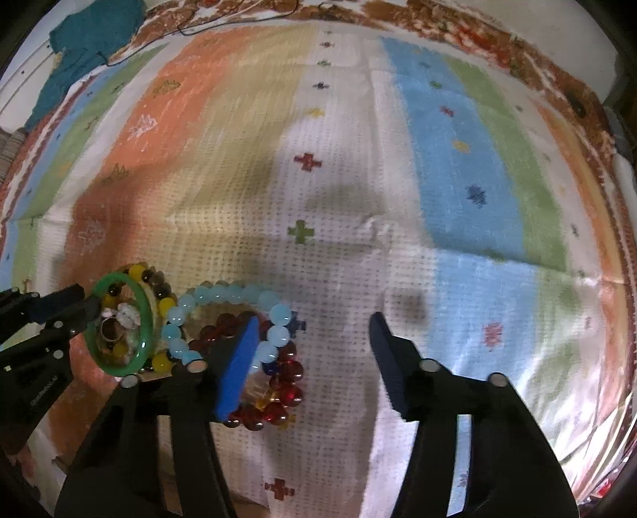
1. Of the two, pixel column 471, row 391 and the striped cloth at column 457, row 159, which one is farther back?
the striped cloth at column 457, row 159
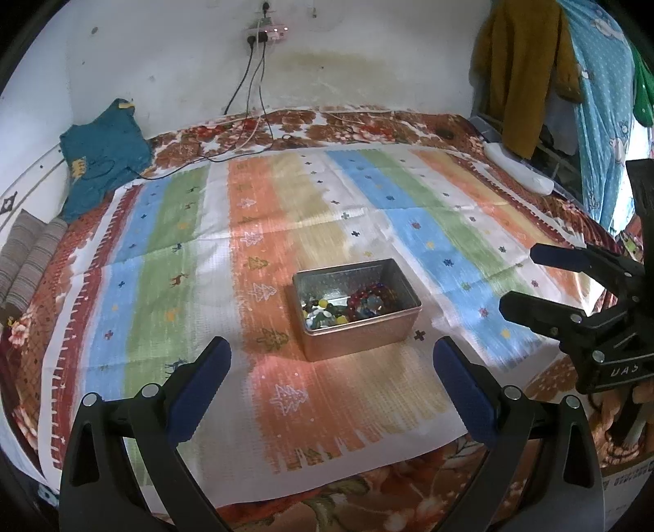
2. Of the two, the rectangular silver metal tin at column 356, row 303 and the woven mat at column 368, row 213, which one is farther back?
the woven mat
